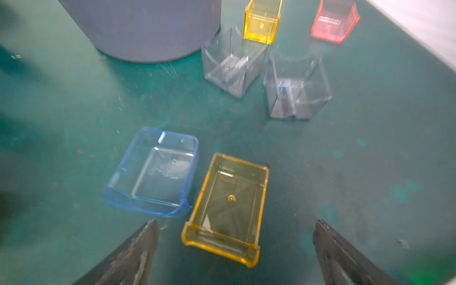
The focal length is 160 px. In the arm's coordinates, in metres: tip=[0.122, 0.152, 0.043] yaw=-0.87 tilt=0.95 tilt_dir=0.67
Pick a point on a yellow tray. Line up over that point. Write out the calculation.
Yellow tray: at (222, 227)
Spot straight below the gripper: (232, 229)
Offset right in the image ≈ -0.008 m
Offset up in the image ≈ 0.001 m
Image right, in the arm's axes = (cos(yaw), sin(yaw)) = (cos(-0.87), sin(-0.87)) = (0.645, -0.764)
Image up, in the arm's axes = (-sin(yaw), cos(yaw)) = (0.764, 0.645)
Move = offset right × image right + offset up × image up = -0.008 × (0.645, -0.764) + 0.001 × (0.764, 0.645) = (-0.004, 0.007) m
Goal = tip + move = (0.122, 0.152) + (-0.004, 0.007) = (0.118, 0.159) m
Length of the move = √((-0.004)² + 0.007²) = 0.008 m
Lined up before the move (within 0.02 m)? 0.008 < 0.02, so yes
